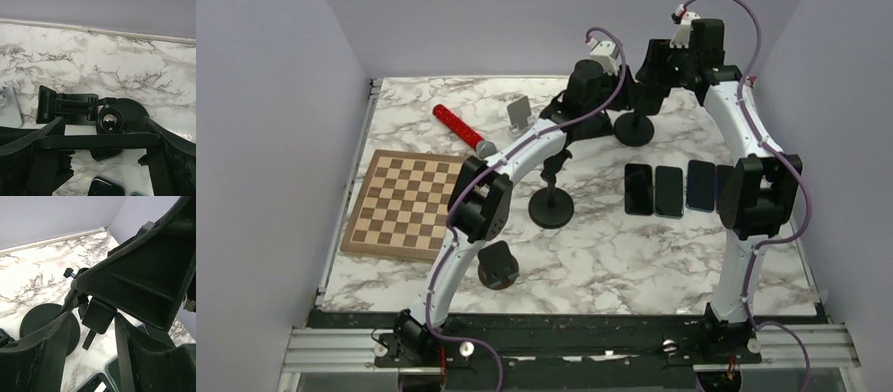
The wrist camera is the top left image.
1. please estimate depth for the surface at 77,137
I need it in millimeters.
88
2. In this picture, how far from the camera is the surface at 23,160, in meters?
0.082
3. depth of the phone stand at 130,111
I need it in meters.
0.323
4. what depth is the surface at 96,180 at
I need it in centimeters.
32.7
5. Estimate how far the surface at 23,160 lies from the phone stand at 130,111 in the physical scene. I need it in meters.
0.262
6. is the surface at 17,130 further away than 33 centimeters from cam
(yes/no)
No.
